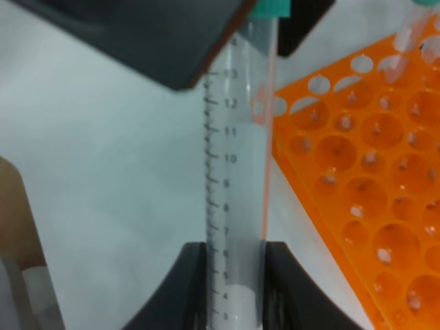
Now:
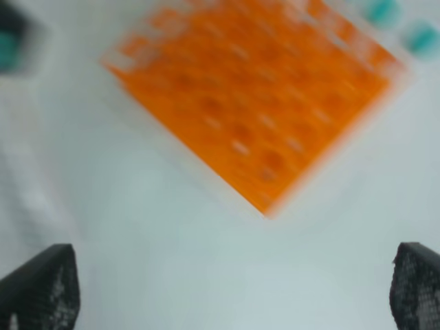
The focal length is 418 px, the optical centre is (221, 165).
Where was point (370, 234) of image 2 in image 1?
out of view
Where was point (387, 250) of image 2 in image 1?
out of view
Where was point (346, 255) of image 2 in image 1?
out of view
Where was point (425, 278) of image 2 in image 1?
on the gripper
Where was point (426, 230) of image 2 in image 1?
out of view
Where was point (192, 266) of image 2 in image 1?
out of view
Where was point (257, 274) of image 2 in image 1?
out of view
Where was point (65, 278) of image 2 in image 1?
on the gripper
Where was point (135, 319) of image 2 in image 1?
out of view
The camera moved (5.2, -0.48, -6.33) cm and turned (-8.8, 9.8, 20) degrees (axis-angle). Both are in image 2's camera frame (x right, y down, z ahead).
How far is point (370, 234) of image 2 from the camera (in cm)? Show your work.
In image 1: out of view, so can't triangulate
Depth by eye: about 37.8 cm
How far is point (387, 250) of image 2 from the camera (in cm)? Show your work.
In image 1: out of view, so can't triangulate
Depth by eye: about 37.5 cm
